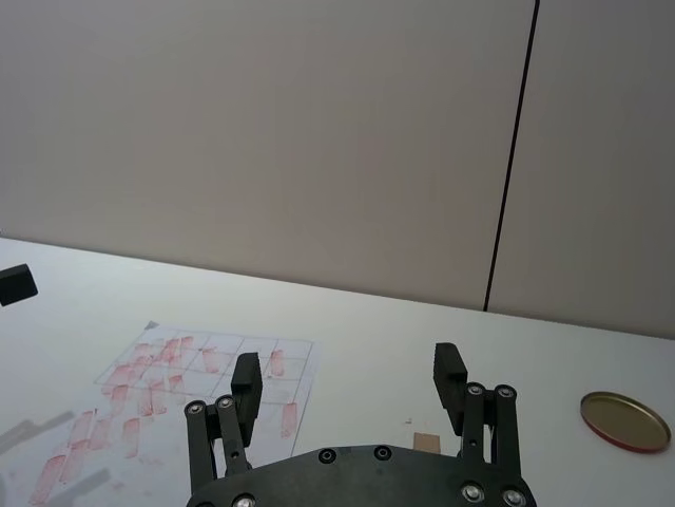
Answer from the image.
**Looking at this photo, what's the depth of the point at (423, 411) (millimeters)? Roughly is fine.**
~372 mm.

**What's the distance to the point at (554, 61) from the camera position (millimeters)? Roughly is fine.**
~394 mm.

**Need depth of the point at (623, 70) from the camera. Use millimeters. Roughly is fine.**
~380 mm.

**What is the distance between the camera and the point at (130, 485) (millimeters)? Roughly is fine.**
~309 mm.

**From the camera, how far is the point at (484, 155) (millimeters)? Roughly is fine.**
~444 mm.

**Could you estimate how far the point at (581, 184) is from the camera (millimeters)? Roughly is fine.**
~425 mm.

